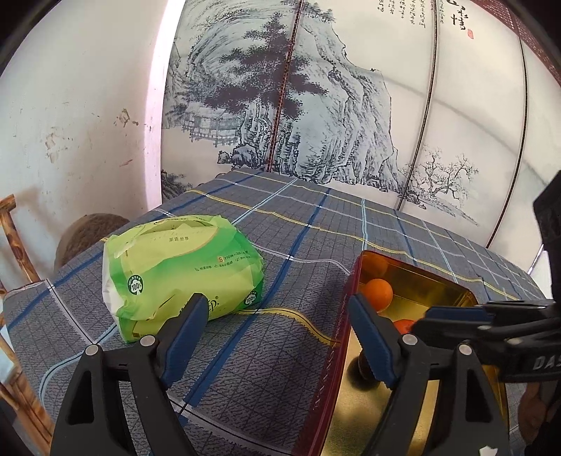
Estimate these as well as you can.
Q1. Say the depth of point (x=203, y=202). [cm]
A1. 37.9 cm

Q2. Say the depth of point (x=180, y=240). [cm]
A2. 15.7 cm

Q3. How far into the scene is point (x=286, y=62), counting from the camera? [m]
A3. 0.536 m

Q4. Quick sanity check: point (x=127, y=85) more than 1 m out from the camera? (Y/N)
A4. N

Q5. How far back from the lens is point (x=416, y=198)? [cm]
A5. 66.9 cm

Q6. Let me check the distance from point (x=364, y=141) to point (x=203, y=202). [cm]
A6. 55.5 cm

